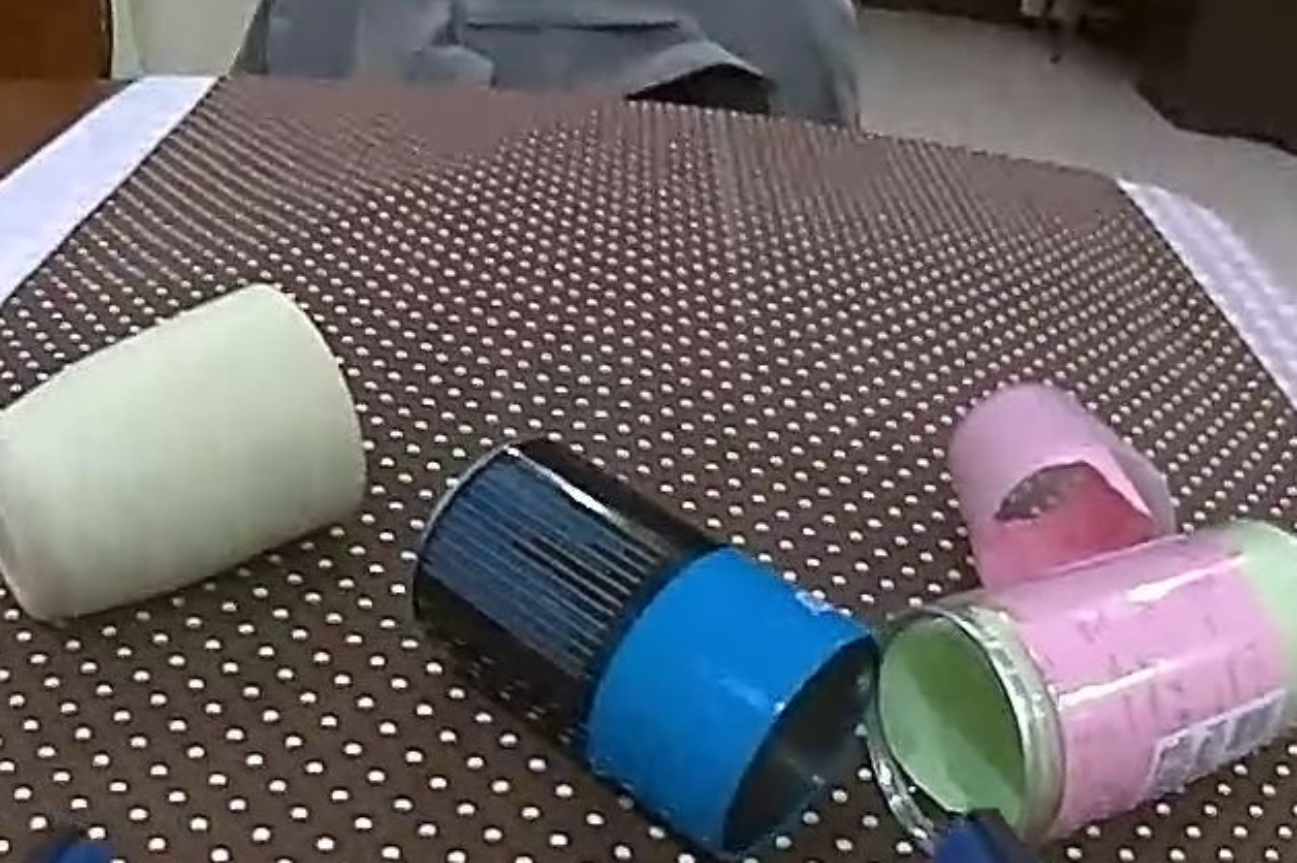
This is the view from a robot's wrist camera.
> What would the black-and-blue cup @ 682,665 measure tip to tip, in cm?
12.2 centimetres
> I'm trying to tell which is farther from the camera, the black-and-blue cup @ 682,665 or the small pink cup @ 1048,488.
the small pink cup
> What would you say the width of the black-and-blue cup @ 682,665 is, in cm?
6.0 centimetres
